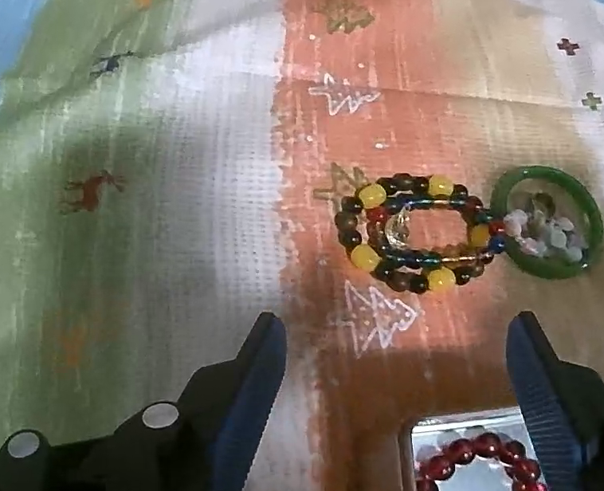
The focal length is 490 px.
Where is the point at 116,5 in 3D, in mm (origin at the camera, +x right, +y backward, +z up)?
(-139, -301, 163)

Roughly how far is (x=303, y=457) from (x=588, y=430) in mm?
149

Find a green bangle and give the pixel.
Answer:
(551, 221)

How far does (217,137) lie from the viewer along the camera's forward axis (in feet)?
0.862

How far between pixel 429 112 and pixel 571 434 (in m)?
0.250

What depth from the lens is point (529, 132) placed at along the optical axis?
0.292m

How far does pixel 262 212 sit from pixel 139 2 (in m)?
0.188

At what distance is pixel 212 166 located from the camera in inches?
10.04

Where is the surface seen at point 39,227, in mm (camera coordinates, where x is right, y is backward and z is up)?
(-138, -229, 6)

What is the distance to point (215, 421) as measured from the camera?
0.084 meters

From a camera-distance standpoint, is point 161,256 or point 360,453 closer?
point 360,453

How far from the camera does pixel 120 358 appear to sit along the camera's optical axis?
8.15 inches

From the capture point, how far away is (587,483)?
63 mm

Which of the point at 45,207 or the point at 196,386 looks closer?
the point at 196,386

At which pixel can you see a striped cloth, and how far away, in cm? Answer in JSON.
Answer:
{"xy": [108, 157], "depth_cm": 25.1}

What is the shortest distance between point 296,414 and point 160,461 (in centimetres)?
13.8

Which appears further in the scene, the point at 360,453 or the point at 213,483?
the point at 360,453

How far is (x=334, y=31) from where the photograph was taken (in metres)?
0.301

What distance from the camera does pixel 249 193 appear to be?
0.252 meters
